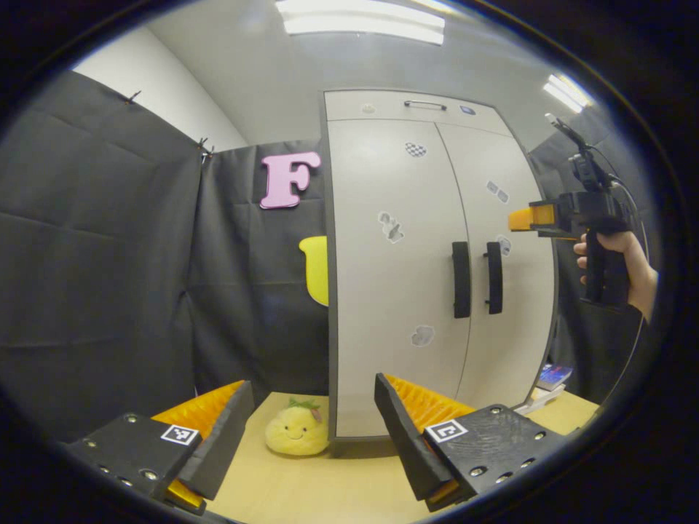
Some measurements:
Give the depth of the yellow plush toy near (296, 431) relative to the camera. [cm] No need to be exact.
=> Maybe 44 centimeters.
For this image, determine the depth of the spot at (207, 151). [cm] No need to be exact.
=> Around 101 centimeters.
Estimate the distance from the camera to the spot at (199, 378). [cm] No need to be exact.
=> 79 centimeters.
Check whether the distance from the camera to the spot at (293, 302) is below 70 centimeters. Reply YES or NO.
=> NO
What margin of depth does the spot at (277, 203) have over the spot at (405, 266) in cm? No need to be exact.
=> My estimate is 57 centimeters.
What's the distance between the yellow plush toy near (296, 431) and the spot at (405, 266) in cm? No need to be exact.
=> Straight line: 54 centimeters.
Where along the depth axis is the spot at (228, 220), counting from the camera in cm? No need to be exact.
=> It's roughly 94 centimeters from the lens.
